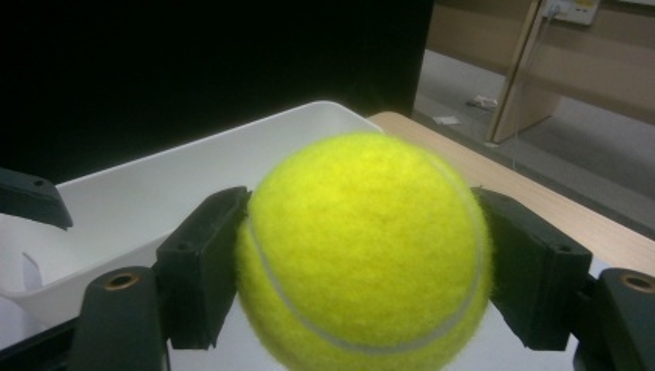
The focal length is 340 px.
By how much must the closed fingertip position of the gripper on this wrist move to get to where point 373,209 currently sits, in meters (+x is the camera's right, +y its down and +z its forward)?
(0.002, -0.003, -0.036)

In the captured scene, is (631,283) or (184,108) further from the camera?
(184,108)

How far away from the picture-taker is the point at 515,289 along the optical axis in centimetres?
8.0

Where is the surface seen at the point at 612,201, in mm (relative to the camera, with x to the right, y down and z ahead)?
(1192, 65, 1384)

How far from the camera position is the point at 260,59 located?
1.210m

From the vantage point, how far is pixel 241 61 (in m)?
1.174

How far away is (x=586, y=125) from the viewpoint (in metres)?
1.842

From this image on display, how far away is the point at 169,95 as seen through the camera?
1105 mm

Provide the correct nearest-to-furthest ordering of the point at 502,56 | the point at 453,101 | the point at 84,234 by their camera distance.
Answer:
the point at 84,234, the point at 502,56, the point at 453,101

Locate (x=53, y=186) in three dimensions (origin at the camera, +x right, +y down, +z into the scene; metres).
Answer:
(-0.118, 0.000, 0.143)

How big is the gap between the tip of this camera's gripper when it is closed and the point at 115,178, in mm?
228

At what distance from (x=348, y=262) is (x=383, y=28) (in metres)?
1.439

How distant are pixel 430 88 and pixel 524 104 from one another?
70.3cm

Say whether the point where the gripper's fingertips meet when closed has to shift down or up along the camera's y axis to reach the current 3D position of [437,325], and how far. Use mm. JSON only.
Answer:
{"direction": "down", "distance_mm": 24}

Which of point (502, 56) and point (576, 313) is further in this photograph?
point (502, 56)

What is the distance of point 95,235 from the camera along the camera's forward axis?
265mm

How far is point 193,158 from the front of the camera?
11.39 inches

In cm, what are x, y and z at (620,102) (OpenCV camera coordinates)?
(111.7, -31.7, 126.4)

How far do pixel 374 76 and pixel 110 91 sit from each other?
3.326 ft

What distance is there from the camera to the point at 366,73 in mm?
1504

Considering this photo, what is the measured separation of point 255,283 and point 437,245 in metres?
0.044

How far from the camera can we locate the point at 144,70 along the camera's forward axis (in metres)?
1.020

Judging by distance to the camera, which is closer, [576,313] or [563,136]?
[576,313]

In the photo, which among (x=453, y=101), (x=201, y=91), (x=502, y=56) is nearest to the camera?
(x=201, y=91)

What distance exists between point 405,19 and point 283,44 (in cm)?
48.0

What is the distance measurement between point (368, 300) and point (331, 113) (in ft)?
0.962

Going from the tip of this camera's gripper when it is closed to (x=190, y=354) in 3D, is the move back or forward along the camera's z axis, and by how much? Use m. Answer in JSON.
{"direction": "forward", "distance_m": 0.129}
